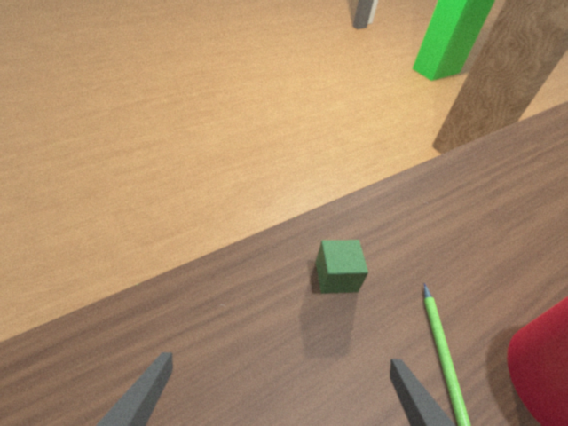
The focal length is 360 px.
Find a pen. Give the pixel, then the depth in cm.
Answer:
(445, 361), 24.4 cm

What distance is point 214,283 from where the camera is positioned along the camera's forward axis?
27.3cm

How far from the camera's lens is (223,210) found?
4.061ft

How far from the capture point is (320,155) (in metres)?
1.489

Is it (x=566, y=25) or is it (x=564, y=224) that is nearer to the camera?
(x=564, y=224)

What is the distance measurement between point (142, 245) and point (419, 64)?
5.952 ft

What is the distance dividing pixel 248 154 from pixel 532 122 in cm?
108.9

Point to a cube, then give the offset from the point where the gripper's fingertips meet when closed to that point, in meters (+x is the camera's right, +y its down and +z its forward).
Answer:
(341, 266), offset (0.043, -0.021, 0.118)

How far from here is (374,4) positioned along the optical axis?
7.914 ft

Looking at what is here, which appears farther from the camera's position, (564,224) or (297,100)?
(297,100)

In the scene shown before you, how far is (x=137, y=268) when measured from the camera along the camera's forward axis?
3.467 feet

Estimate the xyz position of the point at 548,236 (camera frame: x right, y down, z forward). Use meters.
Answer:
(0.254, 0.023, 0.341)

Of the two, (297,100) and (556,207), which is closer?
(556,207)

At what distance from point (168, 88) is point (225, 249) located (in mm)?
1636

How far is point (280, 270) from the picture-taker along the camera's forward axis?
0.941 ft

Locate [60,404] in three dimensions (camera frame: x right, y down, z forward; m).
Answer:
(-0.132, 0.113, 0.211)

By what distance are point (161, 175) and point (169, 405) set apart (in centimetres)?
120.0

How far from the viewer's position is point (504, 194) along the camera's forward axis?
0.375 meters

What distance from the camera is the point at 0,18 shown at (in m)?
2.026
